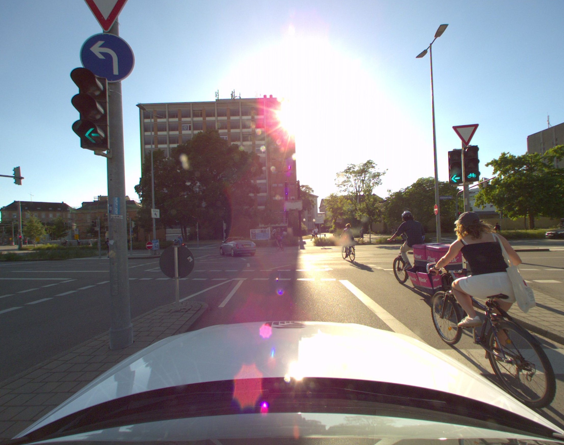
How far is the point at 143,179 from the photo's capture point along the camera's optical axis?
39.5 meters

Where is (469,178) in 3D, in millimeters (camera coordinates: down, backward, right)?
(-983, -5696, 4291)

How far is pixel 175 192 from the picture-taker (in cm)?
3910

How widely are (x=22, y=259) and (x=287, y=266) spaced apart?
26483mm

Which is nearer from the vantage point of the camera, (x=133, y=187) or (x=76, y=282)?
(x=76, y=282)

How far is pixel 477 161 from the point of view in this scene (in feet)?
18.5

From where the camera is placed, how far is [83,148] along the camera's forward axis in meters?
2.78

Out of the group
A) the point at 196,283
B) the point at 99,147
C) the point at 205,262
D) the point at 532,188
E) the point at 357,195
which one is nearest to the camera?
the point at 99,147

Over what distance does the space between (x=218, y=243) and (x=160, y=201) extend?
11.1 metres

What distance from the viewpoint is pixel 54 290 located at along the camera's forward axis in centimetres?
727

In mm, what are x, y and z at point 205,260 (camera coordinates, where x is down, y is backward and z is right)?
(2261, -14625, -4532)

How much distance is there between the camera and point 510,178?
117ft

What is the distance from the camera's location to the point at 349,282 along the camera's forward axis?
6659 mm

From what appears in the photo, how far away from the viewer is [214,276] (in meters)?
8.48

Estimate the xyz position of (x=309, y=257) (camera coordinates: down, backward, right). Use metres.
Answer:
(1.95, -13.73, 1.51)

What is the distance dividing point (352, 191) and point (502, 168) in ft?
102

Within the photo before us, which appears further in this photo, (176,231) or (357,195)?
(357,195)

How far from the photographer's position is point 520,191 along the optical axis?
109 ft

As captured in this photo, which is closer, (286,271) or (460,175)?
(460,175)

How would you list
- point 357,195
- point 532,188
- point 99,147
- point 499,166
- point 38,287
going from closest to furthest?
point 99,147
point 38,287
point 532,188
point 499,166
point 357,195

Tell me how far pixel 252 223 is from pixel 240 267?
3831cm

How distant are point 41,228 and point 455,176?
70.5 metres

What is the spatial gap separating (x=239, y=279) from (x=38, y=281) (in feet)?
26.1
